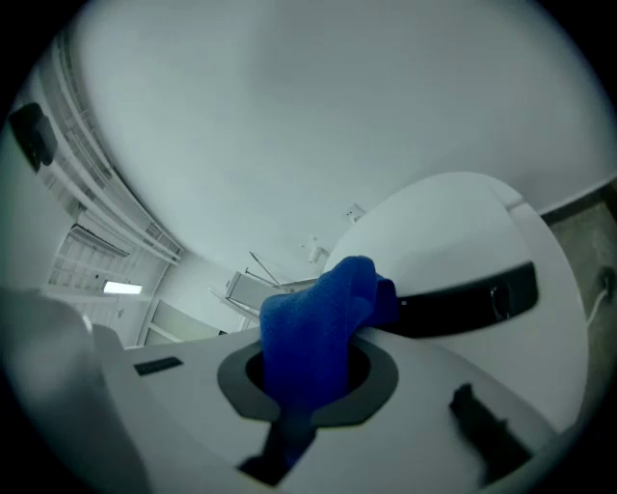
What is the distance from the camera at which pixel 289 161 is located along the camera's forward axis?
41.0cm

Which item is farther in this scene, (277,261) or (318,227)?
(277,261)

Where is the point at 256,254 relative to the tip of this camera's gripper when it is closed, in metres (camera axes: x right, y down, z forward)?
(-0.507, 0.027, 1.209)

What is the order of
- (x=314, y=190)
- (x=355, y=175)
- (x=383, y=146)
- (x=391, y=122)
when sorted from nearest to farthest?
1. (x=391, y=122)
2. (x=383, y=146)
3. (x=355, y=175)
4. (x=314, y=190)

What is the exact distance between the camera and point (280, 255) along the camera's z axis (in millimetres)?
1142

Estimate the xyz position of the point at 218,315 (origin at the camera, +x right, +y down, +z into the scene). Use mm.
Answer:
(-2386, 1773, 3147)

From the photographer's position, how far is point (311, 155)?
37.2 cm

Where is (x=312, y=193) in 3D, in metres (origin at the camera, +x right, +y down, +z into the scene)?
(0.004, -0.184, 0.496)

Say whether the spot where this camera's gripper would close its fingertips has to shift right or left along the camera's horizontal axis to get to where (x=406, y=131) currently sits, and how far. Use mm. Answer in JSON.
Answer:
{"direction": "right", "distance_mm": 211}

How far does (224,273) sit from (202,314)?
3.940 feet

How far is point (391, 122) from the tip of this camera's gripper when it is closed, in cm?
38.1

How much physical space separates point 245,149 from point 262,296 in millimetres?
588

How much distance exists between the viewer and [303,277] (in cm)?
150.7

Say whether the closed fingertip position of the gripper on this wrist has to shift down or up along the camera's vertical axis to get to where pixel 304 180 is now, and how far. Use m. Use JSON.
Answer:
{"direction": "up", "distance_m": 0.269}

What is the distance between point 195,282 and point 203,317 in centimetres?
94.5

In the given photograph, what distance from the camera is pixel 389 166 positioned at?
0.318 metres

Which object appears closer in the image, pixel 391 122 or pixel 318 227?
pixel 391 122

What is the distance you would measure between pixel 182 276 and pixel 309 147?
14.573 ft

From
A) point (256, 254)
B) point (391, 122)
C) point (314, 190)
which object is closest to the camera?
point (391, 122)

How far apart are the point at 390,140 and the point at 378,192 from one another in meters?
0.157

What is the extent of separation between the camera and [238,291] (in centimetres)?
57.4

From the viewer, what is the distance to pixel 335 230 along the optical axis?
634 mm

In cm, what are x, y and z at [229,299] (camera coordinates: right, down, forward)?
(-35.0, 23.1, 55.5)

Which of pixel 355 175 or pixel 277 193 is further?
pixel 277 193

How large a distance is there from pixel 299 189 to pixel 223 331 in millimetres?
4251

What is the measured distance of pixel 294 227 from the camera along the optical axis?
726mm

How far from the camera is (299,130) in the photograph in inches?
12.51
